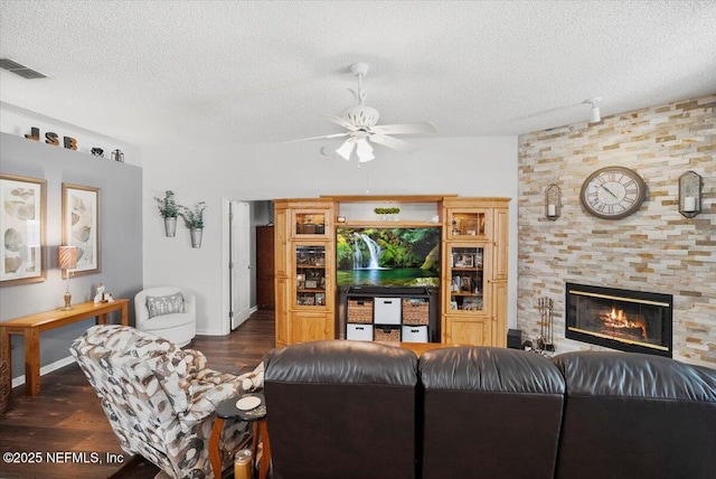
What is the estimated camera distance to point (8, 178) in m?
3.36

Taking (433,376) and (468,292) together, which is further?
(468,292)

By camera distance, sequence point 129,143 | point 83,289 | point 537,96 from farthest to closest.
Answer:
point 129,143
point 83,289
point 537,96

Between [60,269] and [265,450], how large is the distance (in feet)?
11.8

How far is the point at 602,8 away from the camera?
2.00 meters

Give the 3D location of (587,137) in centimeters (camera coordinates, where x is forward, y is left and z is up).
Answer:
(402, -264, 118)

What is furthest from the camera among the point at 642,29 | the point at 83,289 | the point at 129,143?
the point at 129,143

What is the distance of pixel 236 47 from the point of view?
2.40 metres

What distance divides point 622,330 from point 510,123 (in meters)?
2.63

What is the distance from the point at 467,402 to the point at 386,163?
12.7 feet

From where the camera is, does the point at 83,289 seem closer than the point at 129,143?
Yes

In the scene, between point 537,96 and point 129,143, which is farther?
point 129,143

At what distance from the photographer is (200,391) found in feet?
6.85

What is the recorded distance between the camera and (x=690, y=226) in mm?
3385

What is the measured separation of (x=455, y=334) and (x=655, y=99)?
3.19 meters

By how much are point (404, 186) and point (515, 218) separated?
5.05 feet

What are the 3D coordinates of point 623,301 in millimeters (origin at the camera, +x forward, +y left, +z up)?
(3803, -2888, -675)

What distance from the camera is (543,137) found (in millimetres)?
4391

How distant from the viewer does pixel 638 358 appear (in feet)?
4.63

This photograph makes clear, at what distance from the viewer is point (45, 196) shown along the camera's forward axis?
371 centimetres

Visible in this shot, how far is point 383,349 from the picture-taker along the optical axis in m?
1.51

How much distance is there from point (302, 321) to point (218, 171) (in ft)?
8.25

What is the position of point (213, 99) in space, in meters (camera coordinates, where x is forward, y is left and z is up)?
(3.33, 1.38, 1.34)
